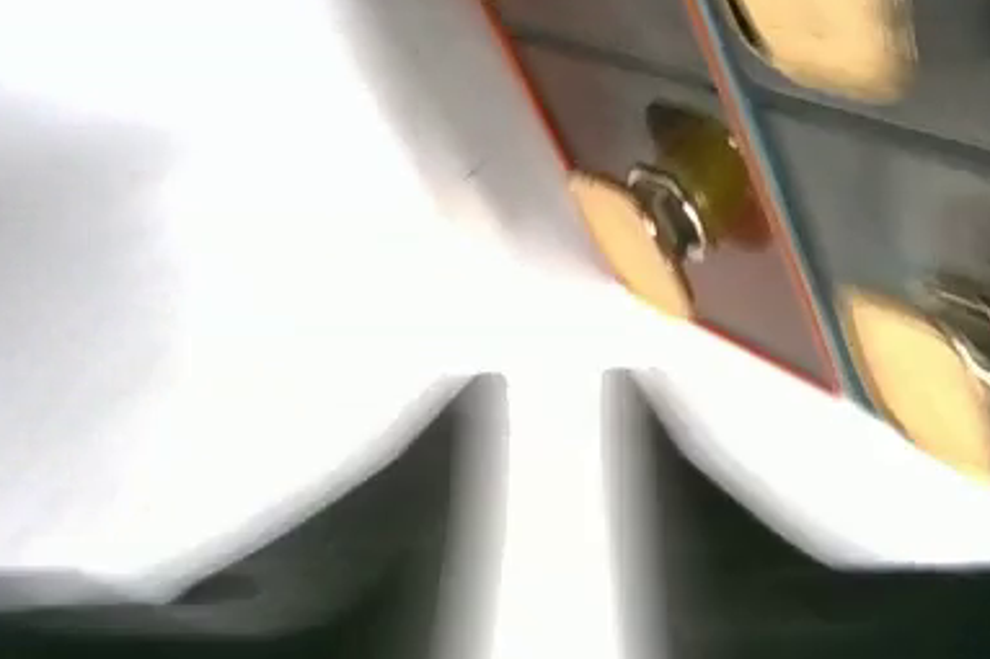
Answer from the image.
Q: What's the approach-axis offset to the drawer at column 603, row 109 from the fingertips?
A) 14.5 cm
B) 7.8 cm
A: B
